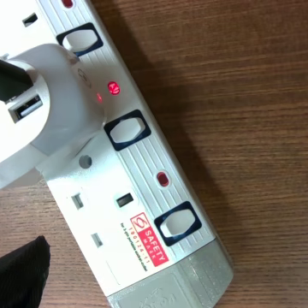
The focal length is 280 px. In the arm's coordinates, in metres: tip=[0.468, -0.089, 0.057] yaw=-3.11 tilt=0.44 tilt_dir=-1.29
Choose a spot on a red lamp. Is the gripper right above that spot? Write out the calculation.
Red lamp: pixel (115, 87)
Where the gripper would land: (193, 223)
Error right in the image ≈ -0.042 m
Error up in the image ≈ 0.068 m
Image right, in the arm's axes = (cos(yaw), sin(yaw)) = (cos(-3.11), sin(-3.11)) = (-1.000, -0.032)
Image up, in the arm's axes = (-sin(yaw), cos(yaw)) = (0.032, -1.000)
Move = error right * image right + error up * image up = -0.042 * (-1.000, -0.032) + 0.068 * (0.032, -1.000) = (0.044, -0.067) m
Target = tip + move = (0.468, -0.089) + (0.044, -0.067) = (0.512, -0.156) m
Length of the move = sqrt(0.044^2 + (-0.067)^2) = 0.080 m
Lined up (within 0.02 m)? 0.080 >= 0.02, so no
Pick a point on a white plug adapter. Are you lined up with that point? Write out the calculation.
White plug adapter: pixel (9, 128)
Where the gripper would land: (193, 223)
Error right in the image ≈ -0.072 m
Error up in the image ≈ 0.044 m
Image right, in the arm's axes = (cos(yaw), sin(yaw)) = (cos(-3.11), sin(-3.11)) = (-1.000, -0.032)
Image up, in the arm's axes = (-sin(yaw), cos(yaw)) = (0.032, -1.000)
Move = error right * image right + error up * image up = -0.072 * (-1.000, -0.032) + 0.044 * (0.032, -1.000) = (0.073, -0.042) m
Target = tip + move = (0.468, -0.089) + (0.073, -0.042) = (0.541, -0.131) m
Length of the move = sqrt(0.073^2 + (-0.042)^2) = 0.084 m
Lined up (within 0.02 m)? 0.084 >= 0.02, so no
